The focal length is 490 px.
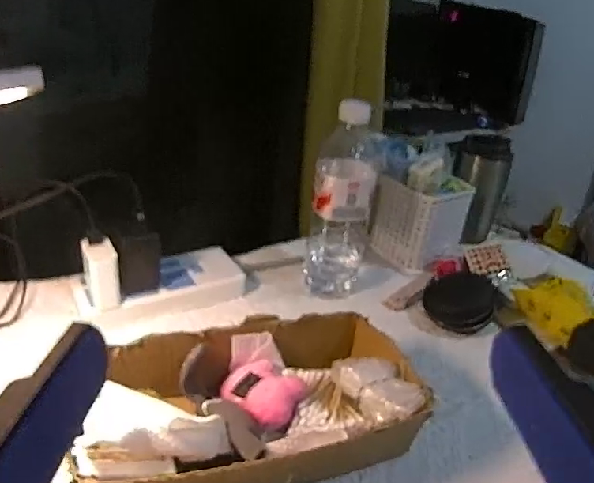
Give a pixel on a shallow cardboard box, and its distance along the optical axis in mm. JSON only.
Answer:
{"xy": [381, 450], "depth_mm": 342}

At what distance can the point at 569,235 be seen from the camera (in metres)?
1.931

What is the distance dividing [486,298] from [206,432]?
13.68 inches

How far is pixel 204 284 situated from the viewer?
1.679ft

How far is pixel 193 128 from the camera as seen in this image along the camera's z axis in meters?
1.011

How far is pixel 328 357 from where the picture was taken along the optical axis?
0.438 meters

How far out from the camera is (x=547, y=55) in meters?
1.843

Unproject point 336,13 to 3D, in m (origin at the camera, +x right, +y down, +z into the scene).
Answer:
(0.089, -0.496, 0.978)

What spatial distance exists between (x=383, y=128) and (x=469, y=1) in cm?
96.1

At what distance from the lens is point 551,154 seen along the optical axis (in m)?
1.999

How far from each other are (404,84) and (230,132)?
90.0 cm

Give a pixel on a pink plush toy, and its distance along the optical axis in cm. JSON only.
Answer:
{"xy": [260, 398], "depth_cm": 34.7}

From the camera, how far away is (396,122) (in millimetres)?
1467

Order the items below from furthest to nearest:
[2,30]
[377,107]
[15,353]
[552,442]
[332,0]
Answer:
[377,107] > [332,0] > [2,30] > [15,353] > [552,442]

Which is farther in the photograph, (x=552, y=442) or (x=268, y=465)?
(x=268, y=465)

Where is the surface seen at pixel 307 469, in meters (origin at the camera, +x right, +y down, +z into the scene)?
(0.007, 0.159, 0.311)

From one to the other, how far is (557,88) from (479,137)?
1.601 meters

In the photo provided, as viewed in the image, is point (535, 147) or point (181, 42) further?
point (535, 147)

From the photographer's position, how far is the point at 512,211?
218.7 centimetres
